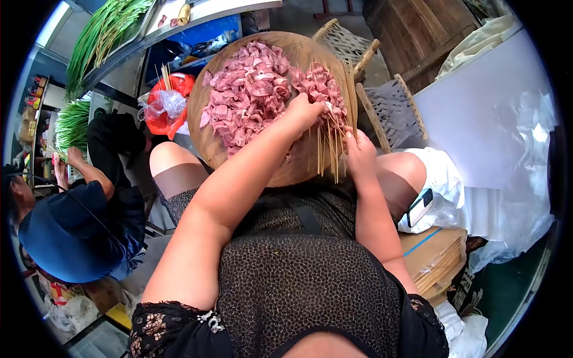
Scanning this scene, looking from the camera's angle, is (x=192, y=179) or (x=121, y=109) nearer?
(x=192, y=179)

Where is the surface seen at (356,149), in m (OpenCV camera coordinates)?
(0.147, -0.048, 0.351)

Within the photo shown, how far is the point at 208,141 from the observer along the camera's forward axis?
18.33 inches

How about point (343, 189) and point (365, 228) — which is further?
point (343, 189)

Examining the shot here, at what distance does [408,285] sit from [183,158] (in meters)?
0.544

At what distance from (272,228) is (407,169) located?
32.0cm

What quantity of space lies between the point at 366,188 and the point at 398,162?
117 mm

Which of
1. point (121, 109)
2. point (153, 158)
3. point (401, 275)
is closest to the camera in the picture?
point (401, 275)

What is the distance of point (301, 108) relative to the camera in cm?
32.1

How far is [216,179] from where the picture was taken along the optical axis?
257 mm

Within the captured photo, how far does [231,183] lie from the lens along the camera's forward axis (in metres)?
0.255

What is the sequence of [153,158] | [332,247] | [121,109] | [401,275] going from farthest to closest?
1. [121,109]
2. [153,158]
3. [401,275]
4. [332,247]

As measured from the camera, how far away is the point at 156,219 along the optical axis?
849mm

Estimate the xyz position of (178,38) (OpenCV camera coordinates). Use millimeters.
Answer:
(-584, -746, 683)

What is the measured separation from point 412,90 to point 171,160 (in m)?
1.035

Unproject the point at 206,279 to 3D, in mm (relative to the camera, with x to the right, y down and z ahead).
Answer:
(-90, 123, 173)

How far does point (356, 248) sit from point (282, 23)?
1137mm

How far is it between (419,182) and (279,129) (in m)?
0.330

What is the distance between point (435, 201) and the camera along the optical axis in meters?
0.561

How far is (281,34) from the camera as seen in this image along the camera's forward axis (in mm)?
444

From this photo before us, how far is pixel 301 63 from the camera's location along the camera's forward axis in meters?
0.451

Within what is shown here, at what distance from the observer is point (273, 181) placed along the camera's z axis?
446 mm
